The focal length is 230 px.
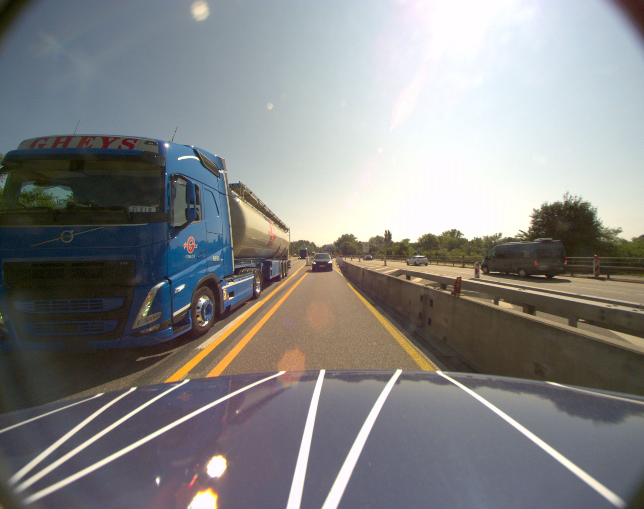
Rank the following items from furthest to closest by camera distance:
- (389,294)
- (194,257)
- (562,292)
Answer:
(562,292) > (389,294) > (194,257)

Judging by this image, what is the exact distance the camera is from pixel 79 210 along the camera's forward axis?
14.1ft

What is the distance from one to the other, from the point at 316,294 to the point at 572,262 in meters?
15.6

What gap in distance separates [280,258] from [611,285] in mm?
19209

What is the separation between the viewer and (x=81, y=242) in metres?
3.14

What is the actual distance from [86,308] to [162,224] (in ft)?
4.97

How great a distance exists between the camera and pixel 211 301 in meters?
4.61

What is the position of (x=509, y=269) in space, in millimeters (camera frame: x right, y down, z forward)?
(13701, 922, 16597)

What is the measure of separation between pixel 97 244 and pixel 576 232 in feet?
99.6

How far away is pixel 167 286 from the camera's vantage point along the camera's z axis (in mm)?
3439

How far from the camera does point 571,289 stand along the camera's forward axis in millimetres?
11367

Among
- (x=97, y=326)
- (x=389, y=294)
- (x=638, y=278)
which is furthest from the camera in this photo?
(x=638, y=278)

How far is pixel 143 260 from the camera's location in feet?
10.4

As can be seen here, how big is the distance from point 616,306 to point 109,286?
1427 centimetres

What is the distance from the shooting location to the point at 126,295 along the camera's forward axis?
313cm

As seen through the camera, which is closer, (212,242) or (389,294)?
(212,242)

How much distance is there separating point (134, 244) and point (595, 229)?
30320mm

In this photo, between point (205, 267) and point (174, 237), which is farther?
point (205, 267)

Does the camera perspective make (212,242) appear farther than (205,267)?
Yes

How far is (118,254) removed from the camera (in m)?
3.15

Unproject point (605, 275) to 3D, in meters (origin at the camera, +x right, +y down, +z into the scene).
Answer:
(19.86, 1.32, 15.93)

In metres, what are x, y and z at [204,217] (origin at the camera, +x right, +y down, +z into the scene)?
(-2.40, -0.79, 4.58)

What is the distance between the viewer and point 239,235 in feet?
22.4
